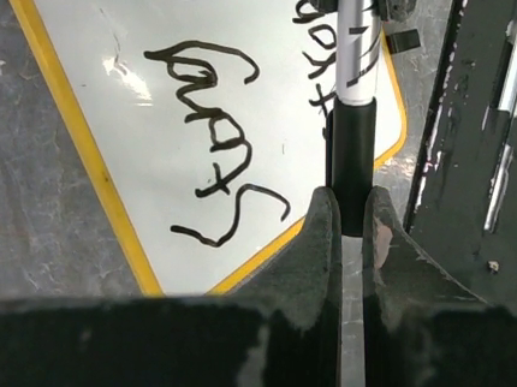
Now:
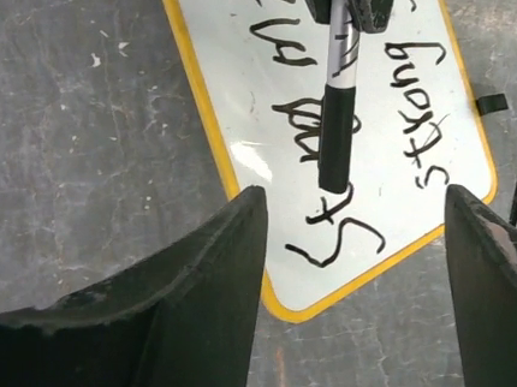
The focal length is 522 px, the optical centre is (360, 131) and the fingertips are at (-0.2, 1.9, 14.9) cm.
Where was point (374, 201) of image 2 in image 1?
[277, 160]
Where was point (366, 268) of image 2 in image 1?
[269, 239]
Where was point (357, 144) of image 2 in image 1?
[255, 95]
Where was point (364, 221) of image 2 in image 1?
[266, 186]
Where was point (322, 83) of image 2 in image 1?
[211, 21]
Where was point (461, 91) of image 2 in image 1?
[371, 28]
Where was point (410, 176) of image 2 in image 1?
[317, 127]
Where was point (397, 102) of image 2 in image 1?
[300, 42]
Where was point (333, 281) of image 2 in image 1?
[232, 261]
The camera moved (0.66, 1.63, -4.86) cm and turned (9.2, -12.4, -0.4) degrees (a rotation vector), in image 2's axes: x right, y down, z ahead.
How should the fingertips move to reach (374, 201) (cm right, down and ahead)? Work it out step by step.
Same point in image 1: (277, 160)
Lens distortion: small
Corrected for the turn = (277, 160) rotated by (-9.2, 12.4, 0.4) degrees = (390, 245)
Parallax in y = 245 − 201 = 44 px
Pixels from centre = 245 − 131 = 114 px
Depth = (focal length × move down − pixels from centre × move ahead) ÷ parallax = (522 × 1.63 − 114 × (-4.86)) ÷ 44 = (850.86 − (-554.04)) ÷ 44 = 1404.9 ÷ 44 = 31.9 cm
Right of the camera = (x − centre x) × depth ÷ focal length = (374 − 360) × 31.9 ÷ 522 = 0.9 cm
Down from the camera = (y − centre y) × depth ÷ focal length = (201 − 131) × 31.9 ÷ 522 = 4.3 cm
Offset = (right, down, depth) − fingertips = (0.9, 4.3, 31.9) − (-0.2, 1.9, 14.9) = (1.1, 2.4, 17.0) cm
Between the fingers? no
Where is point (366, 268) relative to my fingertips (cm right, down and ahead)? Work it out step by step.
Same point in image 1: (269, 239)
Lens distortion: small
Corrected for the turn = (269, 239) rotated by (-9.2, 12.4, 0.4) degrees = (380, 328)
Parallax in y = 328 − 268 = 60 px
Pixels from centre = 328 − 131 = 197 px
Depth = (focal length × move down − pixels from centre × move ahead) ÷ parallax = (522 × 1.63 − 197 × (-4.86)) ÷ 60 = (850.86 − (-957.42)) ÷ 60 = 1808.28 ÷ 60 = 30.1 cm
Right of the camera = (x − centre x) × depth ÷ focal length = (366 − 360) × 30.1 ÷ 522 = 0.3 cm
Down from the camera = (y − centre y) × depth ÷ focal length = (268 − 131) × 30.1 ÷ 522 = 7.9 cm
Offset = (right, down, depth) − fingertips = (0.3, 7.9, 30.1) − (-0.2, 1.9, 14.9) = (0.5, 6.0, 15.2) cm
Between the fingers? no
